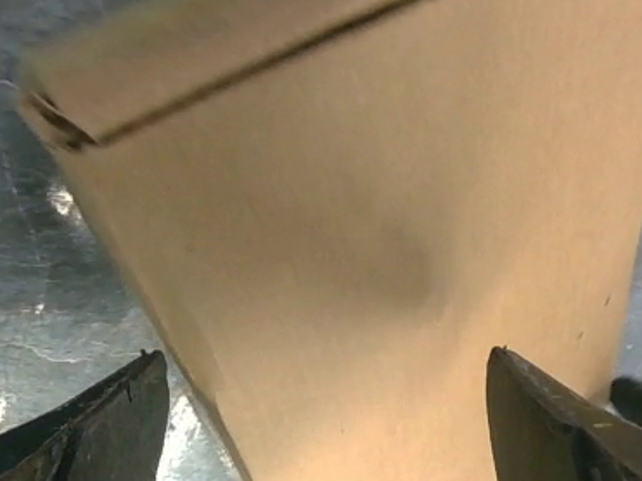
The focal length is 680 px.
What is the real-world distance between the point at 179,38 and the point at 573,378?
0.169 m

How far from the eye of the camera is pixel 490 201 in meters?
0.153

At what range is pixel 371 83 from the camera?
121 mm

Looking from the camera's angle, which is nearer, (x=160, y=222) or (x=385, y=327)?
(x=160, y=222)

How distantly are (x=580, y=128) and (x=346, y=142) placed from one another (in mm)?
67

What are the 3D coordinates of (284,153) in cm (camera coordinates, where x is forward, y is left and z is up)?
(11.7, 0.6, 1.5)

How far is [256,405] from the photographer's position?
0.468ft

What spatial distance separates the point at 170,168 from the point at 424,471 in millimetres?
132

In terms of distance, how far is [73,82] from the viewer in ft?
0.357

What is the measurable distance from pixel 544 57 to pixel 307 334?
0.076m

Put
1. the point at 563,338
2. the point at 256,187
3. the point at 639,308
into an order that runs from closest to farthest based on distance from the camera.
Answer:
the point at 256,187 → the point at 563,338 → the point at 639,308

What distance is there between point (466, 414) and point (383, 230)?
8.1 centimetres

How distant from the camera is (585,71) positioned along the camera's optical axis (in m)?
0.151

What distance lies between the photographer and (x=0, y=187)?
0.127m

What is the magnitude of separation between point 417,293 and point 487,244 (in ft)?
0.069

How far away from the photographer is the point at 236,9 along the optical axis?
119mm

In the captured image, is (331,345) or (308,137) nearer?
(308,137)

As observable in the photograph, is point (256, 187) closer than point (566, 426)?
No

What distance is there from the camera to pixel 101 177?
10.2cm

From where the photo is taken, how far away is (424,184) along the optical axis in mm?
139

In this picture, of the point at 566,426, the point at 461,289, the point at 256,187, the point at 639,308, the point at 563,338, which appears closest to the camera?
the point at 566,426

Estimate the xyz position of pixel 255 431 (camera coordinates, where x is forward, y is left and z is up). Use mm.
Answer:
(147, 14, -42)

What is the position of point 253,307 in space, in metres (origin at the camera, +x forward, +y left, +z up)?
(0.129, 0.013, -0.013)
